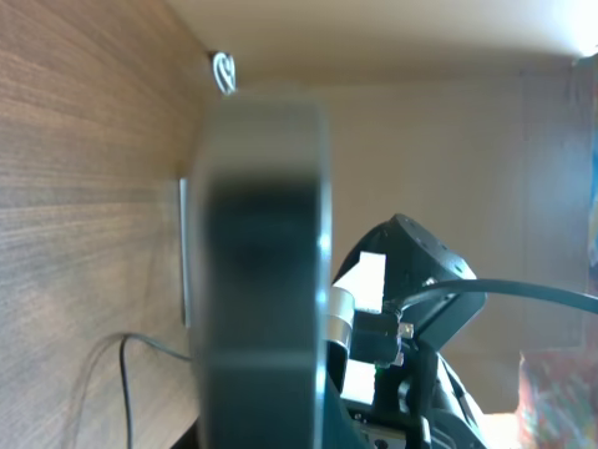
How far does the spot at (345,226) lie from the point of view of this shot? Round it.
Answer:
93 centimetres
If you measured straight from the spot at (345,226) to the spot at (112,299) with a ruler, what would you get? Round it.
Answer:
65 centimetres
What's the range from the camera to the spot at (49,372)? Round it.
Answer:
26 centimetres
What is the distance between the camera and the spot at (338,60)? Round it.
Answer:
77 centimetres
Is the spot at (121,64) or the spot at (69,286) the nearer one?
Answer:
The spot at (69,286)
